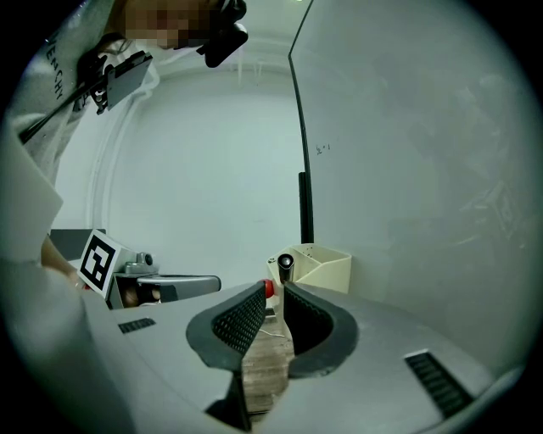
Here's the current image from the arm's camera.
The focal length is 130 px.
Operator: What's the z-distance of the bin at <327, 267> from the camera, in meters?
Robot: 0.146 meters.
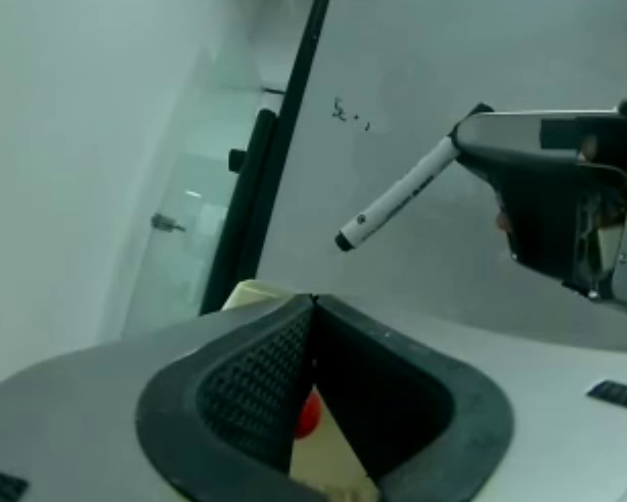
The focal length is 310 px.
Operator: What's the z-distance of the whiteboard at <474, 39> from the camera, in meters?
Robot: 0.325 meters.
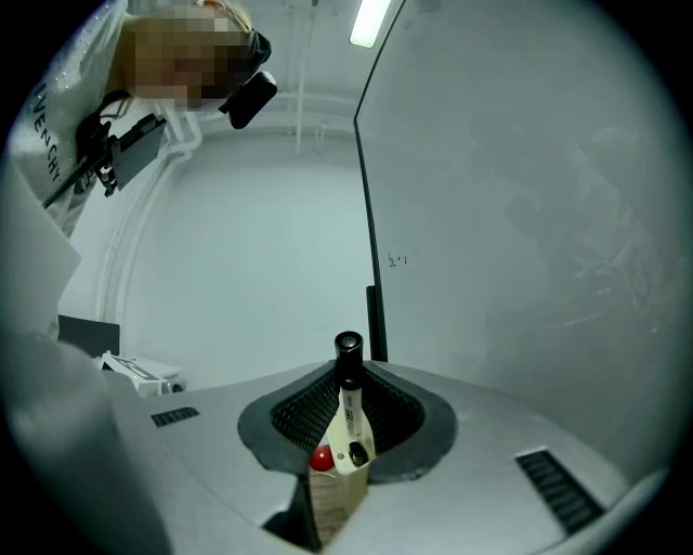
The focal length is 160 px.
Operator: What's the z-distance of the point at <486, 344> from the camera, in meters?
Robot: 0.101 meters.
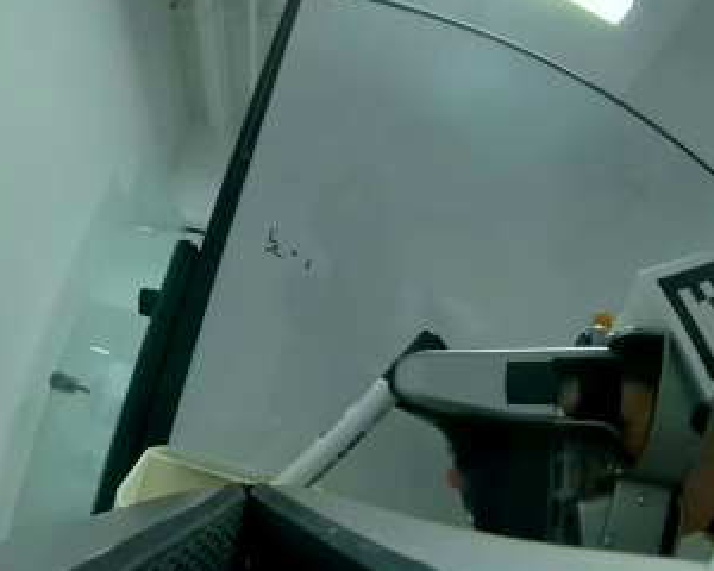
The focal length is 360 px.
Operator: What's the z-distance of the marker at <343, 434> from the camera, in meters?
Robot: 0.179 meters.
